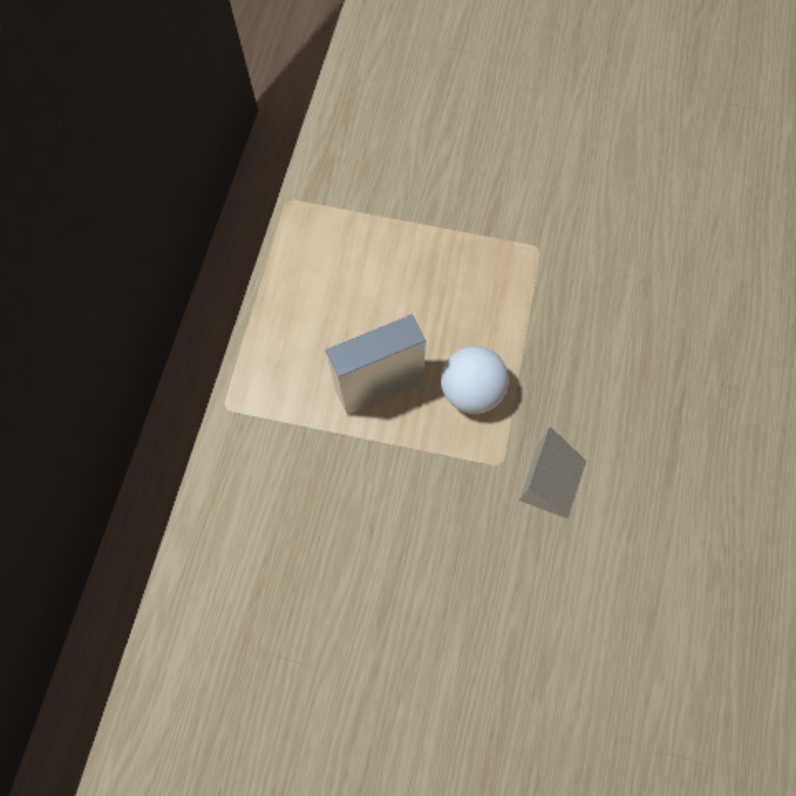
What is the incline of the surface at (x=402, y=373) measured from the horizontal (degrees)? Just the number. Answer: 90
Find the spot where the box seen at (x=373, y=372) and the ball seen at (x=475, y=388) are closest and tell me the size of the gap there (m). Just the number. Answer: 0.018
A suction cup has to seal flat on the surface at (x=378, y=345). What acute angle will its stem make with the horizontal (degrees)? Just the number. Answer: 90
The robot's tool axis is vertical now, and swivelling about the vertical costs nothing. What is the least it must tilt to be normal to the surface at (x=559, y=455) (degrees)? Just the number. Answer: 50
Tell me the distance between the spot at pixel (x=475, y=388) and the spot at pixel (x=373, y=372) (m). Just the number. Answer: 0.099
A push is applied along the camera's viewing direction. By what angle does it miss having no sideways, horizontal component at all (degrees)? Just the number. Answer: 19
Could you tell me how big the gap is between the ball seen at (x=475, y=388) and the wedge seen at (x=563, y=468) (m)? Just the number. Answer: 0.053
